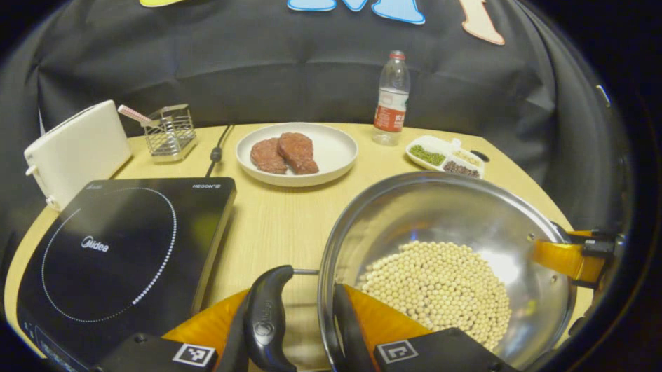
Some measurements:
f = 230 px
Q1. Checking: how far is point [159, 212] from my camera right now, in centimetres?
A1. ~19.1 cm

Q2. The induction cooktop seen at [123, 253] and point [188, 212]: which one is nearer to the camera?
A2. the induction cooktop seen at [123, 253]

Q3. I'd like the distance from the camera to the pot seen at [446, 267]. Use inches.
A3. ~8.0 in

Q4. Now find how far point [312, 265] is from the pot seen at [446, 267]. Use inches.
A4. ~5.8 in

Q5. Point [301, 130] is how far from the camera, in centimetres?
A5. ~46.2 cm

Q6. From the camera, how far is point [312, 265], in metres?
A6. ~0.226 m

